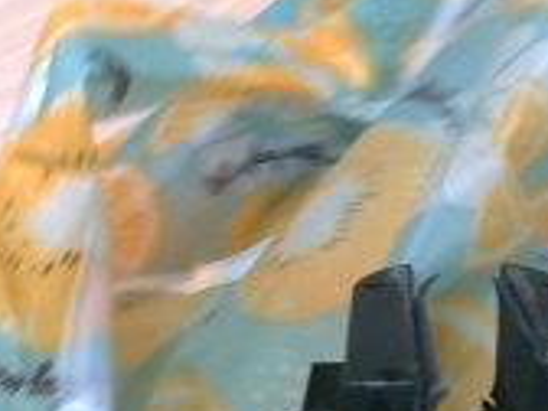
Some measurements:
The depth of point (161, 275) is 0.194 metres.
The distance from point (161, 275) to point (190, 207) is 0.020 metres.
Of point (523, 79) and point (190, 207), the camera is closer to point (523, 79).
